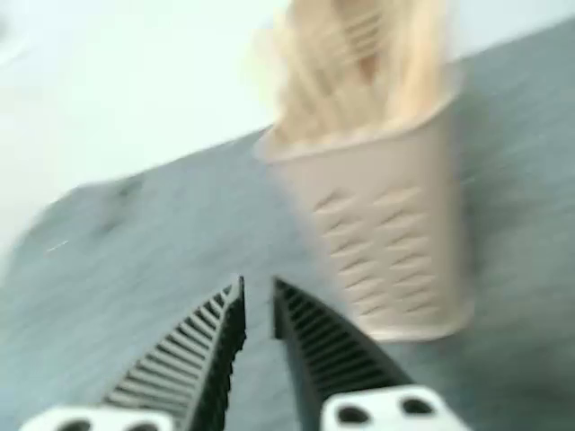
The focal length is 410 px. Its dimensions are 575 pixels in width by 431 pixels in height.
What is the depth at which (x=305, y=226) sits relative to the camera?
296mm

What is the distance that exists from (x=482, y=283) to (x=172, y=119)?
1.205 ft

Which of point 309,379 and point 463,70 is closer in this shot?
point 309,379

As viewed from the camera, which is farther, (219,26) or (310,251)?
(219,26)

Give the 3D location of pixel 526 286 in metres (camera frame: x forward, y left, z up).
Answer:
(0.223, -0.135, -0.041)

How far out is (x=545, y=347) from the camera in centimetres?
20.4

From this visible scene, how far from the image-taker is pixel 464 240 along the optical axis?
0.819 ft

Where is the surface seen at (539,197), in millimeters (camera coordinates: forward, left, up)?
(250, -159, 8)

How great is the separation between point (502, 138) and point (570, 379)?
159mm

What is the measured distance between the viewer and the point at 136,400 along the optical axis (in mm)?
76

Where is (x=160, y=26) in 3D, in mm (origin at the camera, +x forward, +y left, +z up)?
(407, 116, 182)

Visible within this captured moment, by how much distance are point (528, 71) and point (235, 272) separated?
269mm

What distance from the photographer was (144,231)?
1.128 feet

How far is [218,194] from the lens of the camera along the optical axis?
1.122 ft

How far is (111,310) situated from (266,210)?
0.136 m

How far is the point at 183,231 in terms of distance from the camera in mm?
330

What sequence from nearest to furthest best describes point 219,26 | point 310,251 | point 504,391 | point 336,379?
1. point 336,379
2. point 504,391
3. point 310,251
4. point 219,26

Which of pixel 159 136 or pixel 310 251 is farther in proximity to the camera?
pixel 159 136

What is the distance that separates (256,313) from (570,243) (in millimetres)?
187

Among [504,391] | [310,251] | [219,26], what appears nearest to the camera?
[504,391]

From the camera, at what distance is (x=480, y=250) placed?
0.795ft

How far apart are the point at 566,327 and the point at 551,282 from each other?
2.5cm

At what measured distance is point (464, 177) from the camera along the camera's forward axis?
0.275m
